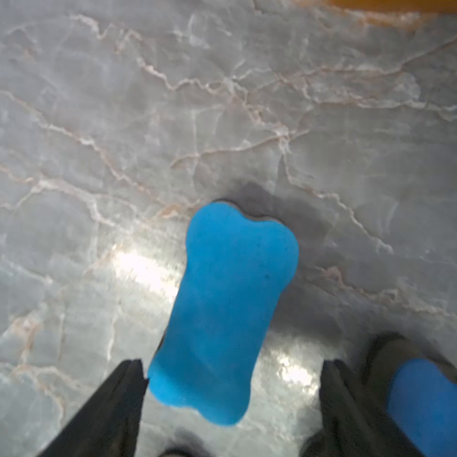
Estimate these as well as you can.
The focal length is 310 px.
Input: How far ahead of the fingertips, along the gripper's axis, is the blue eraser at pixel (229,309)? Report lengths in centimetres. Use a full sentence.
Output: The approach-axis offset between the TCP and the blue eraser at pixel (229,309) is 1.4 centimetres.
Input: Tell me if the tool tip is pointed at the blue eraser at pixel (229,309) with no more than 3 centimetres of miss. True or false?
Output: true
